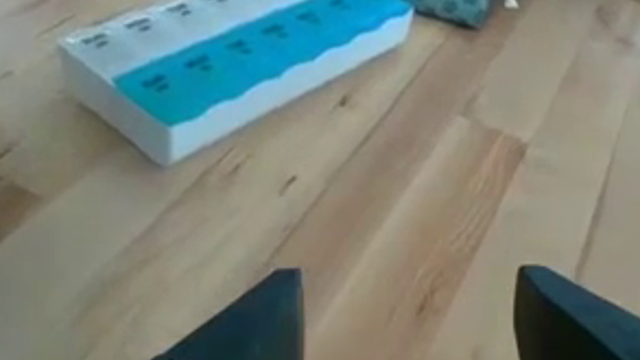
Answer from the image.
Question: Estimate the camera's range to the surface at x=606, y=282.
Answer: Approximately 31.9 cm

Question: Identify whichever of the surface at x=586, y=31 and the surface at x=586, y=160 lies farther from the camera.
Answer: The surface at x=586, y=31

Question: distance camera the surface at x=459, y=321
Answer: Approximately 29.4 cm

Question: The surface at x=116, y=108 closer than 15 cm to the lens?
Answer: Nope

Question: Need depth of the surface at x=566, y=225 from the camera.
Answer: Approximately 34.6 cm

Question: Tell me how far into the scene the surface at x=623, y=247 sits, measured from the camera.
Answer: Approximately 33.8 cm

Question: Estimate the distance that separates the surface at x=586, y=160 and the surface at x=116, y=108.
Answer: Approximately 25.0 cm

